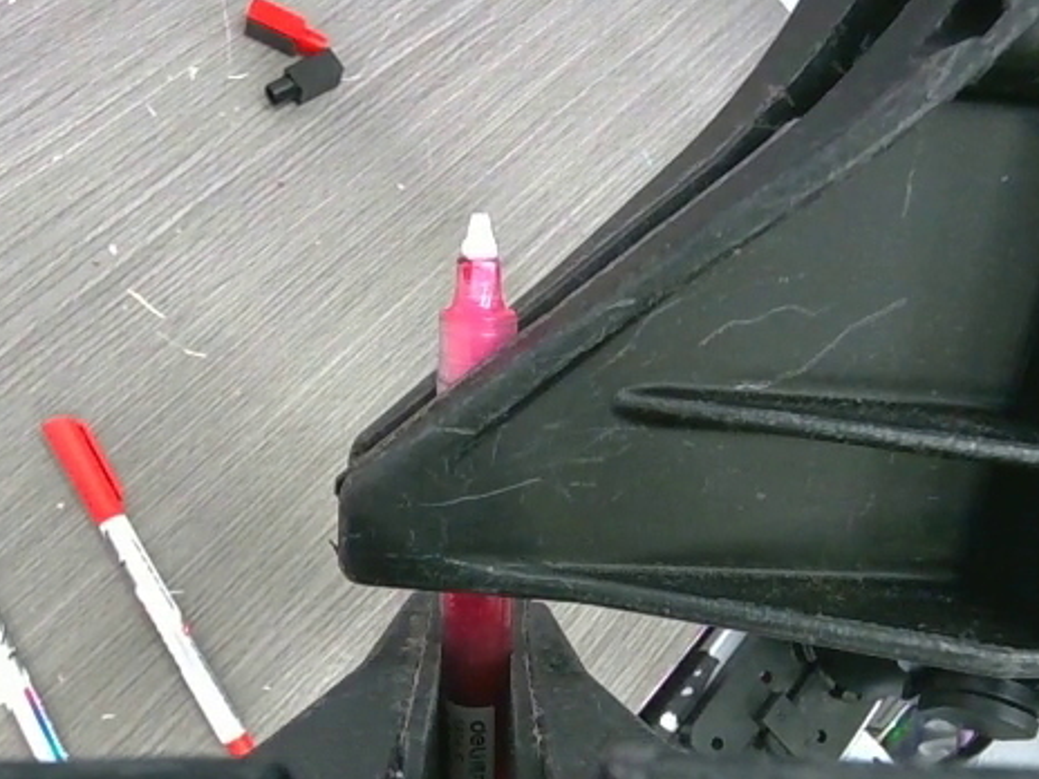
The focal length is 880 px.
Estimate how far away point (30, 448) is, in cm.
32.2
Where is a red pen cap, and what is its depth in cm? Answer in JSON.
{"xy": [70, 439], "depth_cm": 31.8}
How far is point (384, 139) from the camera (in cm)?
38.9
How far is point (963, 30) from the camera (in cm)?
7.8
